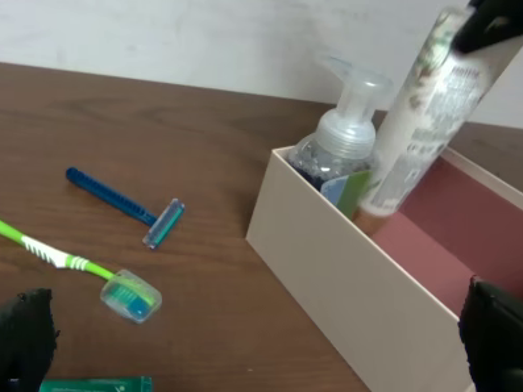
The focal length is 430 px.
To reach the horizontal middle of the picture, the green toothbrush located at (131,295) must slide right.
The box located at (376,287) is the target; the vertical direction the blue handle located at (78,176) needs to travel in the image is down.
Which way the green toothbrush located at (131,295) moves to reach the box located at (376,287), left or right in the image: right.
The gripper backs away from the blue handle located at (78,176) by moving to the right.
